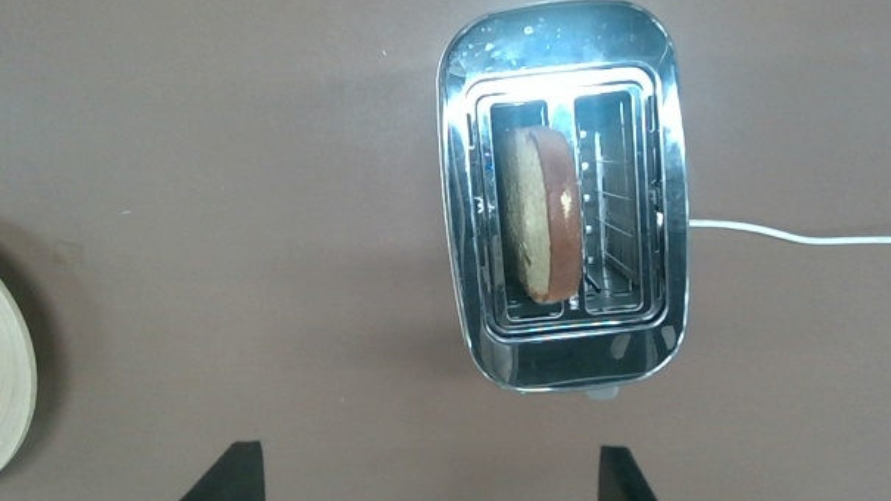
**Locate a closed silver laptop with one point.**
I can't answer that: there isn't a closed silver laptop in the photo.

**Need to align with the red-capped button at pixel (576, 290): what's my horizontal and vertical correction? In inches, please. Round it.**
No red-capped button in view, so I can't say.

